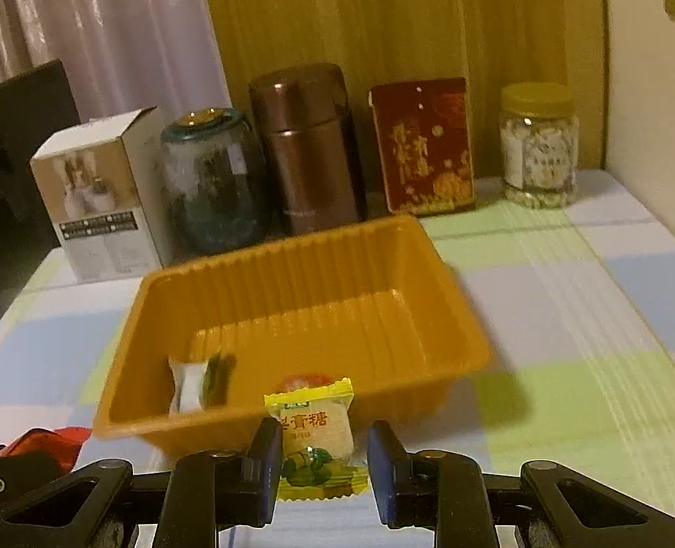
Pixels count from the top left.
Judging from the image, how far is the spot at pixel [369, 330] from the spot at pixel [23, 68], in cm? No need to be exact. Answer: approx. 154 cm
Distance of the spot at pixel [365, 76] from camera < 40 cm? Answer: no
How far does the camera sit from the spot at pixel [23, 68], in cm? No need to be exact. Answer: approx. 130 cm
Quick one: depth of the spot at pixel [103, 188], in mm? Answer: approx. 537 mm
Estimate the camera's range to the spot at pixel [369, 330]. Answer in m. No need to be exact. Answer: approx. 0.45 m
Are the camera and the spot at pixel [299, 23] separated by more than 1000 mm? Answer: no
